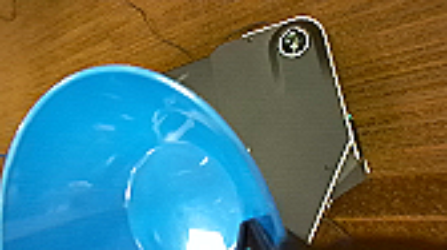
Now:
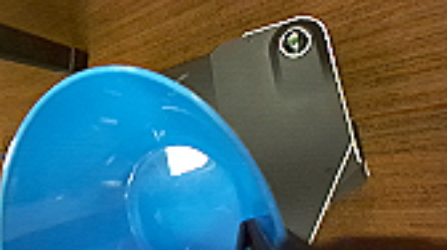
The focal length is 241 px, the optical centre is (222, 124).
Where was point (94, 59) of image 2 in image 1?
hidden
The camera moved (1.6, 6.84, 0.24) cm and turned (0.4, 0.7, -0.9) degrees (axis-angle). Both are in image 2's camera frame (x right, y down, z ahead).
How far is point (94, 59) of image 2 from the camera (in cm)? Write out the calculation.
Same point in image 1: hidden, so can't triangulate
Estimated depth ~ 94.2 cm
